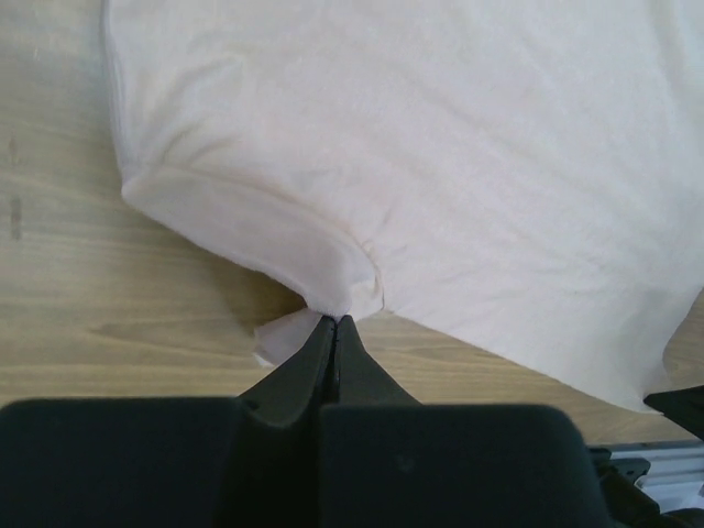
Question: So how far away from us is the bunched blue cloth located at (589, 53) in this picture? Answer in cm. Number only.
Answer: No bunched blue cloth in this image

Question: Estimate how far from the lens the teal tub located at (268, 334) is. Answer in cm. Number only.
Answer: Not in the image

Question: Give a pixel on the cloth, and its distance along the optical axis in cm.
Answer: (462, 165), 32.7 cm

